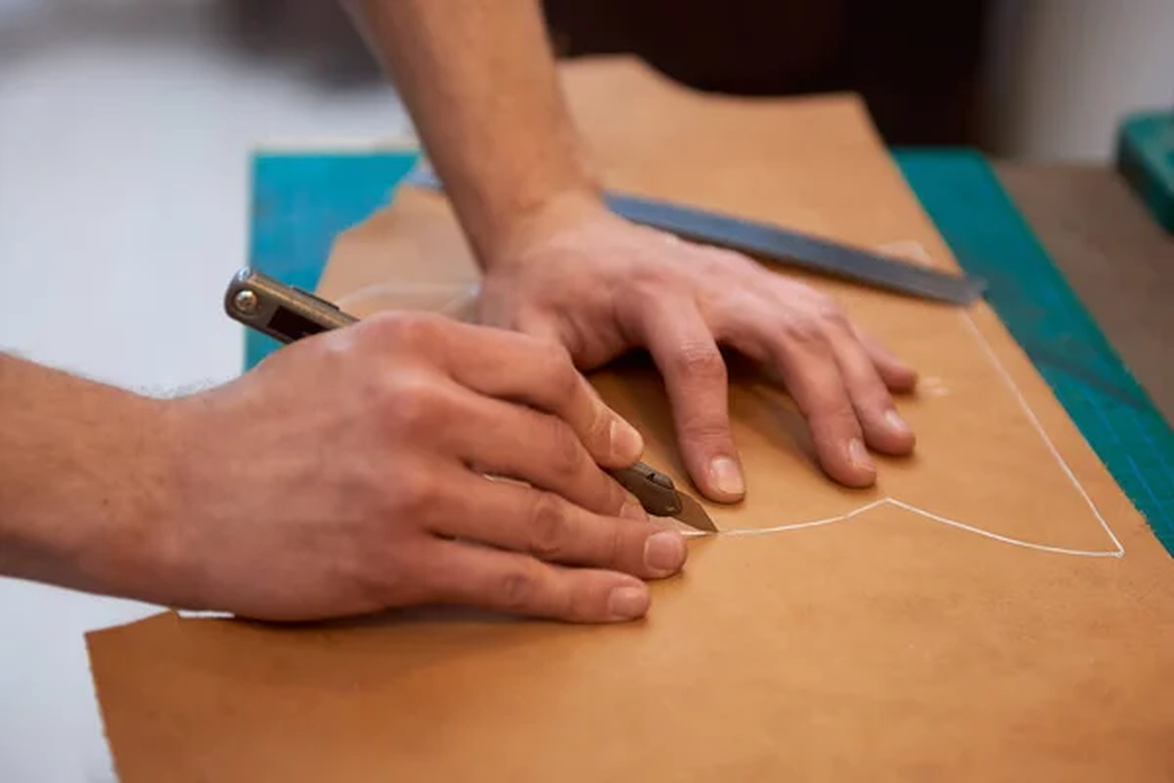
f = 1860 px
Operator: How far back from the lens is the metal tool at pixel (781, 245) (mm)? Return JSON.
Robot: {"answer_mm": 738}
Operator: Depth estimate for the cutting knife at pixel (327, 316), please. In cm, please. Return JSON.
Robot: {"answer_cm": 55}
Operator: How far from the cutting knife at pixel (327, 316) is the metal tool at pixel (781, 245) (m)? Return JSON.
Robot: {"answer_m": 0.24}
